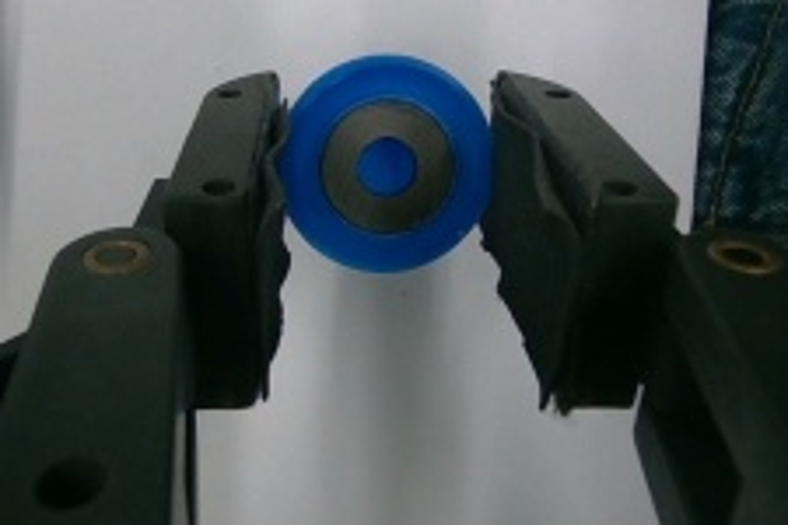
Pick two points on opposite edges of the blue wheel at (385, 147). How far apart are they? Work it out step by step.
True span ≈ 2.7 cm
Edge pixels: (385, 57), (385, 271)
Span in pixels = 271 - 57 = 214 px
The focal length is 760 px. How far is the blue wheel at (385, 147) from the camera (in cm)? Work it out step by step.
Distance from the camera = focal length * true span / span in pixels = 760 * 2.7 / 214 = 9.6 cm
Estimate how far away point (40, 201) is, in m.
0.134
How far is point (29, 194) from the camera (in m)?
0.134
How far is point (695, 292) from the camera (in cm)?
7.0
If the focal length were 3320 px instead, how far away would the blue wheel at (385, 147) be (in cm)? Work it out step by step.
Distance from the camera = focal length * true span / span in pixels = 3320 * 2.7 / 214 = 41.9 cm
